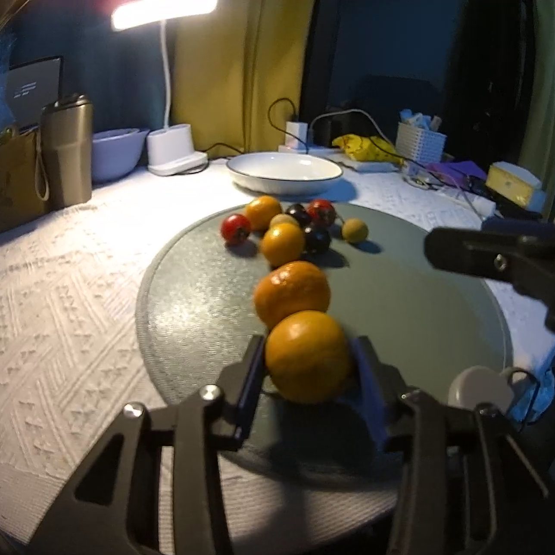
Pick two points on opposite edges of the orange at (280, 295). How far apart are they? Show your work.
Actual size: about 4.1 cm
Endpoints: (254, 304), (327, 280)
Size in the image = sqrt((327 - 254)^2 + (304 - 280)^2) = 77 px
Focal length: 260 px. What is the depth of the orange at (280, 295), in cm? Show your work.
Depth = focal length * actual size / size in the image = 260 * 4.1 / 77 = 13.8 cm
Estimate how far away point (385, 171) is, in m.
0.52
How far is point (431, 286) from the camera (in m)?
0.21
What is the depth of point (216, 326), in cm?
15.1
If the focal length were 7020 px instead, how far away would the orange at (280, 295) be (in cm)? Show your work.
Depth = focal length * actual size / size in the image = 7020 * 4.1 / 77 = 373.8 cm
